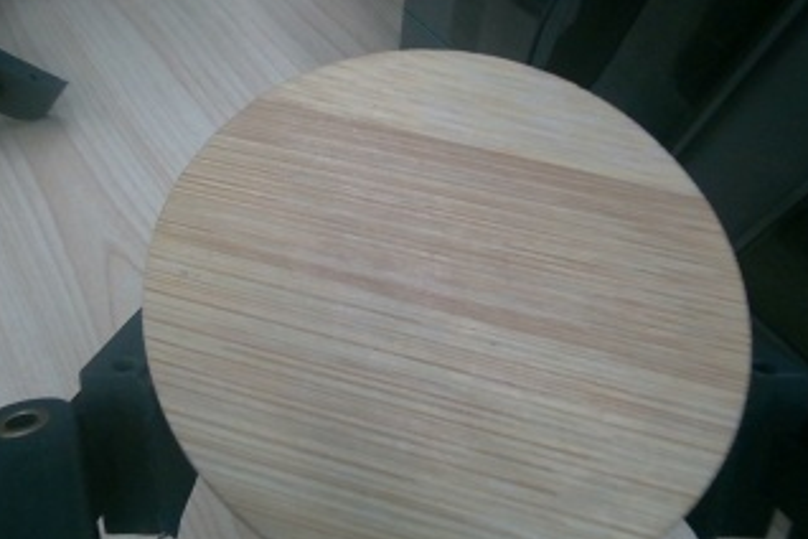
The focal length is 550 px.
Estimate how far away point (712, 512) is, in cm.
8.0
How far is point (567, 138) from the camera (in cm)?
6.9
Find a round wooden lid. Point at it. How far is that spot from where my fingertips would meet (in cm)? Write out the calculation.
Where the fingertips would meet: pixel (406, 297), depth ~ 11.2 cm
Round wooden lid: pixel (448, 319), depth ~ 6.0 cm
Forward = object depth - fingertip depth = 6.0 - 11.2 = -5.2 cm
Right of the fingertips ~ 0.1 cm
Down from the fingertips ~ -0.1 cm
Straight-line distance = sqrt(forward**2 + right**2 + down**2) = sqrt((-5.2)**2 + 0.1**2 + (-0.1)**2) = 5.2 cm
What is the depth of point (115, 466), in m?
0.077
